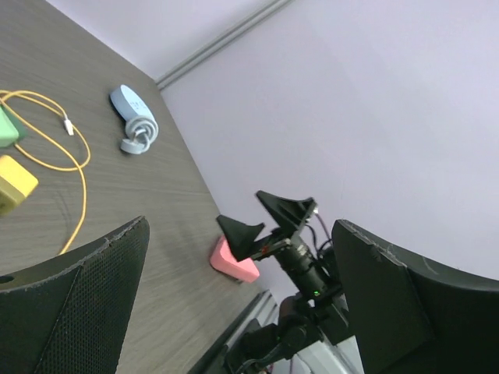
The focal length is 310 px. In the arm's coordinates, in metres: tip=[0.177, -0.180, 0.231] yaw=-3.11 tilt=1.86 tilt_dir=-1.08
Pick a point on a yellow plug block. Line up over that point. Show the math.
Yellow plug block: pixel (18, 182)
Going straight down, the gripper lands: left of the image
Offset right in the image: about -0.097 m, after correcting for the viewing angle (in raw pixels, the point is right of the landing spot)
Offset up in the image: about 0.139 m
Image right, in the arm's axes = (cos(yaw), sin(yaw)) = (cos(-3.11), sin(-3.11)) = (-1.000, -0.032)
Image up, in the arm's axes = (-sin(yaw), cos(yaw)) = (0.032, -1.000)
Move = offset right * image right + offset up * image up = -0.097 * (-1.000, -0.032) + 0.139 * (0.032, -1.000) = (0.101, -0.136) m
New position = tip + move = (0.177, -0.180) + (0.101, -0.136) = (0.278, -0.316) m
Distance to move = sqrt(0.101^2 + (-0.136)^2) = 0.169 m
Lined up before the move (within 0.02 m)? 0.169 >= 0.02, so no
